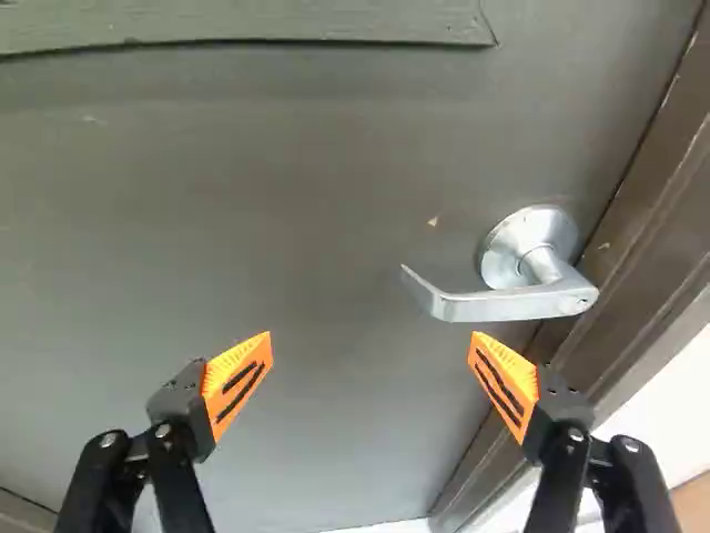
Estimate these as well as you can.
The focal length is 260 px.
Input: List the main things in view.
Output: A grey door with a lever handle, a brown door frame, and two black gripper fingers with orange tips are in view.
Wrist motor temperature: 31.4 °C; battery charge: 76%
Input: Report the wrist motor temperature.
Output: 31.4 °C
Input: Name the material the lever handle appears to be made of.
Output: Silver-coloured metal
Input: Give me the direct distance from the surface at <625, 265> to the surface at <272, 485>. I need it in centimeters. Roughly is fine.
Output: Estimated: 64 cm.
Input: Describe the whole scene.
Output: A robot gripper with two orange-tipped fingers is held in front of a grey door. A silver lever handle is mounted near the door's right edge, beside a brown frame. Bright, pale areas show beyond the frame at the lower right.
Input: Can you tell how far the surface at <272, 485> is from the camera in centimeters? Roughly is fine.
Output: Around 51 cm.
Input: Camera-to-round mounting plate located at <527, 237> range in centimeters? Roughly is fine.
Output: Roughly 22 cm.
